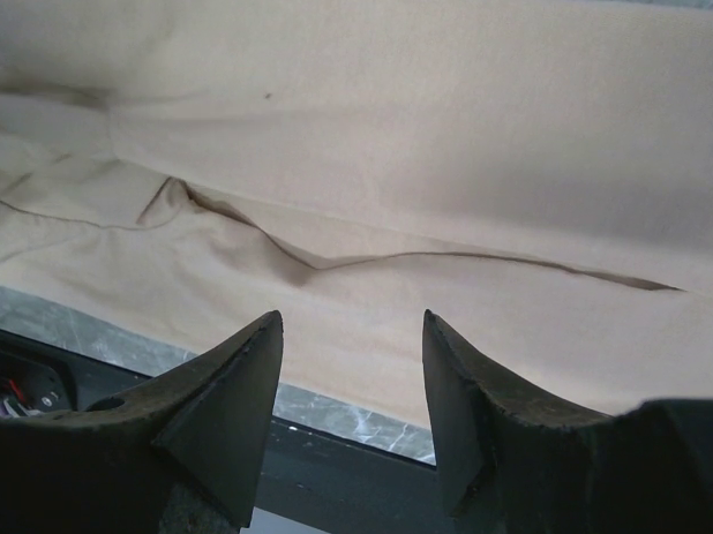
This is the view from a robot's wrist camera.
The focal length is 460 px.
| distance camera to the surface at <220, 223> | 24.5cm |
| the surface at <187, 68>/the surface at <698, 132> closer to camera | the surface at <698, 132> |
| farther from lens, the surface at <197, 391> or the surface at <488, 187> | the surface at <488, 187> |
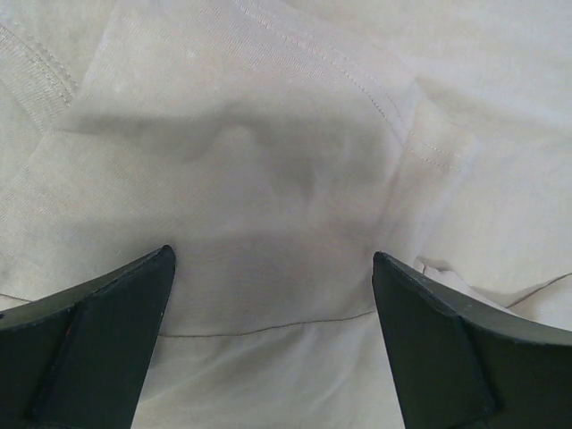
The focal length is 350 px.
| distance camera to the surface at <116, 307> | 10.1cm |
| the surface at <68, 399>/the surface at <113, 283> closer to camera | the surface at <68, 399> |
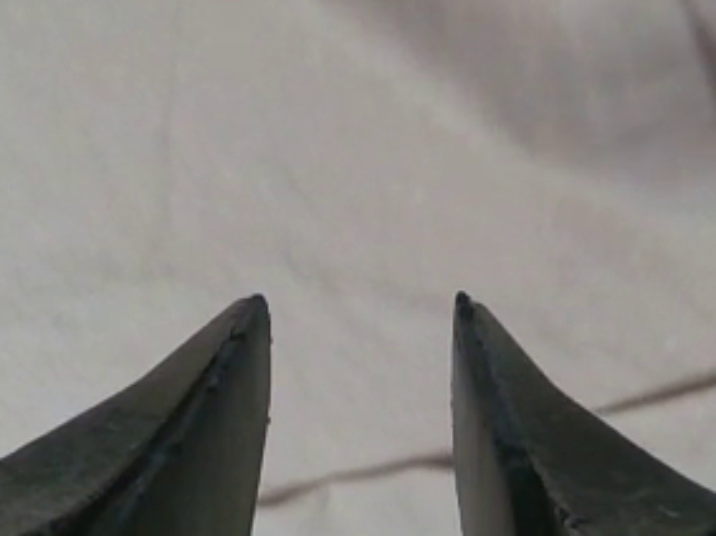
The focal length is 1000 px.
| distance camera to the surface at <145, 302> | 28.2cm |
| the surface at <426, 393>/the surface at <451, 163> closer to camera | the surface at <451, 163> |
